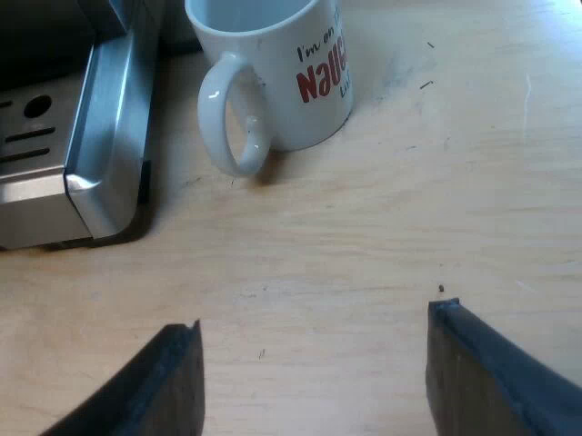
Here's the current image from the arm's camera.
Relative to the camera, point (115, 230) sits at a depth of 33.4 centimeters.
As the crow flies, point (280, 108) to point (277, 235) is 7.3 centimeters.
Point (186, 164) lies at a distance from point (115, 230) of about 6.6 centimeters.
